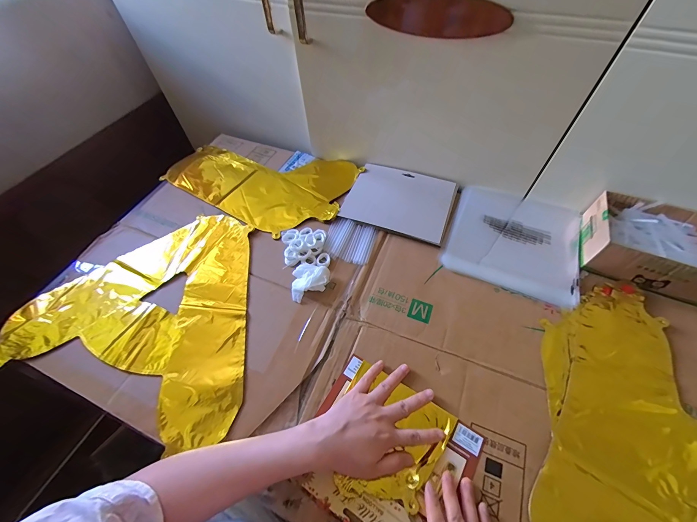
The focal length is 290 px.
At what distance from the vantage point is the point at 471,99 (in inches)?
22.81

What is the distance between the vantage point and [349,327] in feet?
1.462

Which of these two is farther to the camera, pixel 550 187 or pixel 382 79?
pixel 550 187

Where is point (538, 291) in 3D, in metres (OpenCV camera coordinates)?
(0.304, 0.048, 0.470)

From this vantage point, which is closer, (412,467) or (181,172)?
(412,467)

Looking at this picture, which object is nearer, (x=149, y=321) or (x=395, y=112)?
(x=149, y=321)

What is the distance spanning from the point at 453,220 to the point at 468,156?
0.185 meters

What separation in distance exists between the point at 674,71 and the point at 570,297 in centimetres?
39.5

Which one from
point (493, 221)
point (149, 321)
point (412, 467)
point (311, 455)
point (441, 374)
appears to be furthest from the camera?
point (493, 221)

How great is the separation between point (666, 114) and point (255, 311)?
75.3 centimetres

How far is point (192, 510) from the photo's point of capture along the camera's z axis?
11.91 inches

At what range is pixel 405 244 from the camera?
20.74 inches

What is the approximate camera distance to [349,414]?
13.75 inches

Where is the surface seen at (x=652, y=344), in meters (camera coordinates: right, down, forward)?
(0.425, 0.117, 0.411)

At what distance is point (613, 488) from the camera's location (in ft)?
1.082

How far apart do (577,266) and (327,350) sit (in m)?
0.431

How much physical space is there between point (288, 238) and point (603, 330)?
51.1 cm

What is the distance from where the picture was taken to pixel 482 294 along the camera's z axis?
0.471 meters

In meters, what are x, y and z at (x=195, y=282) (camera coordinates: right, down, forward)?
(-0.255, 0.036, 0.489)

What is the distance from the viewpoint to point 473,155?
24.88 inches

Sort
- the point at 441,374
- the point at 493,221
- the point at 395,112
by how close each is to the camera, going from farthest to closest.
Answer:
the point at 395,112 > the point at 493,221 > the point at 441,374

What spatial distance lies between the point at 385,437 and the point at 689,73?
2.313ft

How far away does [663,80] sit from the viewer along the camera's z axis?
0.476m
